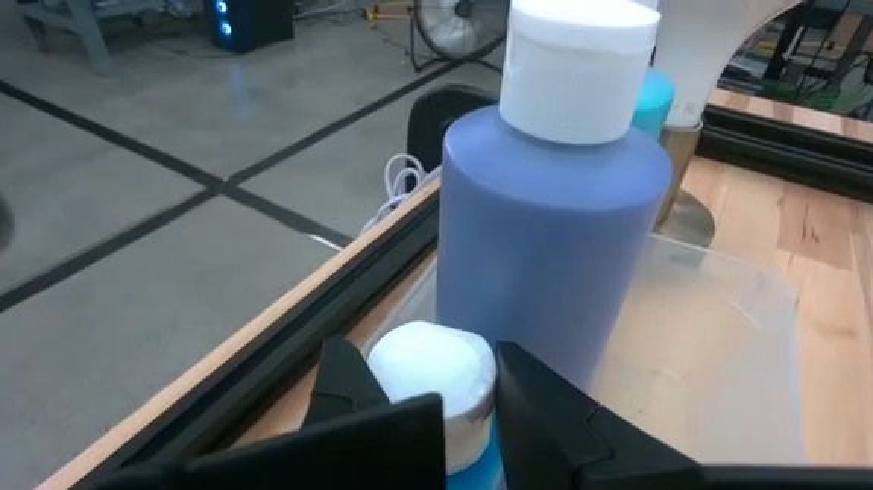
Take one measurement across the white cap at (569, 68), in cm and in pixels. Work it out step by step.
Physical size ≈ 2.5 cm
Opposite edges: (506, 61), (643, 77)
Apparent size = √((643 - 506)² + (77 - 61)²) = 138 px
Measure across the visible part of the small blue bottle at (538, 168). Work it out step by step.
Physical size ≈ 4.6 cm
Opposite edges: (449, 133), (655, 214)
Apparent size = √((655 - 449)² + (214 - 133)²) = 221 px
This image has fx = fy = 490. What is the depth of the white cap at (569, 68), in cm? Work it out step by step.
Depth = focal length · physical size / apparent size = 490 · 2.5 / 138 = 8.9 cm
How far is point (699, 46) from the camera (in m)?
0.231
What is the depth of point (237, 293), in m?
1.428
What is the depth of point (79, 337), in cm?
127.9
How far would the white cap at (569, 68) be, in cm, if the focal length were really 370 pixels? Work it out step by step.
Depth = focal length · physical size / apparent size = 370 · 2.5 / 138 = 6.7 cm
